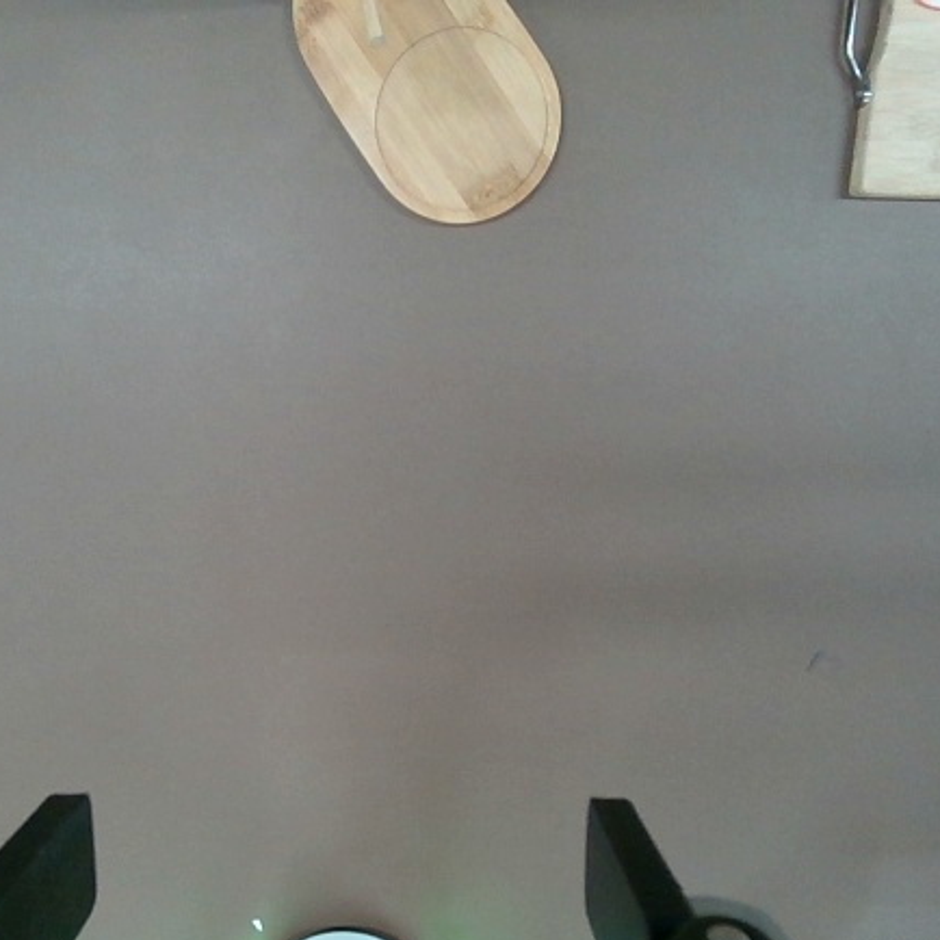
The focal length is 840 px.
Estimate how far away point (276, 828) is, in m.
0.71
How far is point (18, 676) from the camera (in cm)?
68.8
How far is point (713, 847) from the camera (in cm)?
71.0
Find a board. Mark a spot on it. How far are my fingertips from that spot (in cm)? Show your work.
Where the fingertips would meet: at (339, 846), depth ≈ 16.4 cm
Board: at (440, 87), depth ≈ 57.6 cm
Forward = object depth - fingertip depth = 57.6 - 16.4 = 41.2 cm
Right of the fingertips ≈ 4.4 cm
Down from the fingertips ≈ -36.7 cm
Total distance = √(forward² + right² + down²) = √(41.2² + 4.4² + (-36.7)²) = 55.4 cm
